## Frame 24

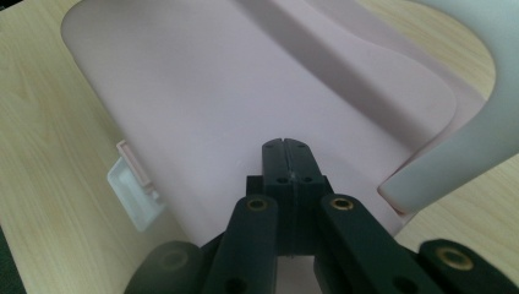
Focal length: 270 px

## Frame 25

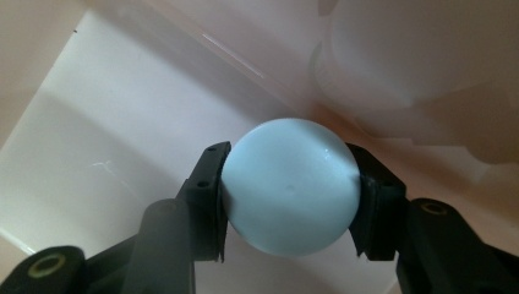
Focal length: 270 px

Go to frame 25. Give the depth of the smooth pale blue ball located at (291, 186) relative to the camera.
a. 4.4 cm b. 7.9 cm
b. 7.9 cm
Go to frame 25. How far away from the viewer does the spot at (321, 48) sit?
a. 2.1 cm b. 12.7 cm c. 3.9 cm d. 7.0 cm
b. 12.7 cm
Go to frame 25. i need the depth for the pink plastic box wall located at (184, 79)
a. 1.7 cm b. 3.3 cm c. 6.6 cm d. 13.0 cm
d. 13.0 cm
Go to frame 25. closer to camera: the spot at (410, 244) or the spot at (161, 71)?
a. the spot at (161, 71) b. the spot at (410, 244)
b. the spot at (410, 244)
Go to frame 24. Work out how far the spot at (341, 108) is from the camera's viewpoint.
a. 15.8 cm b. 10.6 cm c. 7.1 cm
b. 10.6 cm
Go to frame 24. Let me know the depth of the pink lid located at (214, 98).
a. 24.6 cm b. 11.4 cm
b. 11.4 cm
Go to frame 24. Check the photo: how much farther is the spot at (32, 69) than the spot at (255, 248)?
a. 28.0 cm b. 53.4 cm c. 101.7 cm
a. 28.0 cm
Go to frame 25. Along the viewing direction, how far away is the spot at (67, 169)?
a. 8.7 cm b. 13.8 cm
b. 13.8 cm
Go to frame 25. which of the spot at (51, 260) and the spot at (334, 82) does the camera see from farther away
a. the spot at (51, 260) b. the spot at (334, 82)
b. the spot at (334, 82)
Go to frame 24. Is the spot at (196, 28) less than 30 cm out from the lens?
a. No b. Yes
b. Yes
